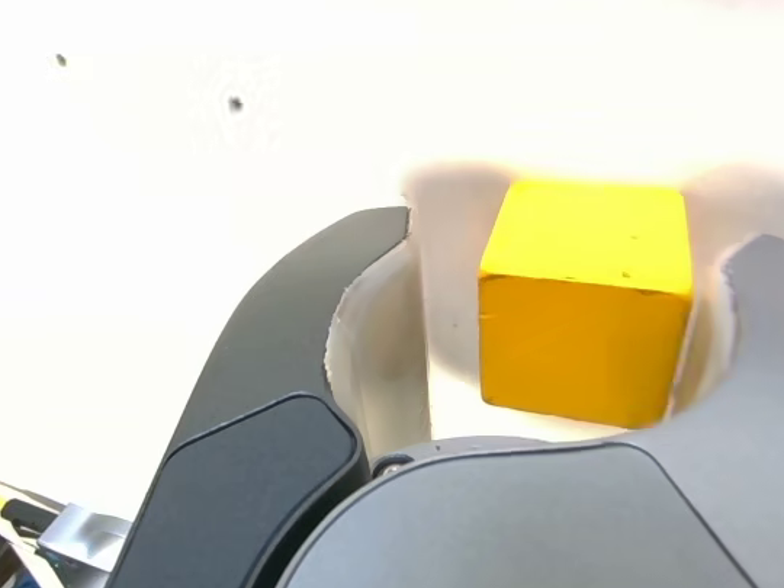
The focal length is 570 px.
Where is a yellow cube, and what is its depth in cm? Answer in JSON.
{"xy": [587, 262], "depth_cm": 11.1}
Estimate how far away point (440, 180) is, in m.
0.150
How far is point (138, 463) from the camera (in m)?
0.317
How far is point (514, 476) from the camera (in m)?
0.059
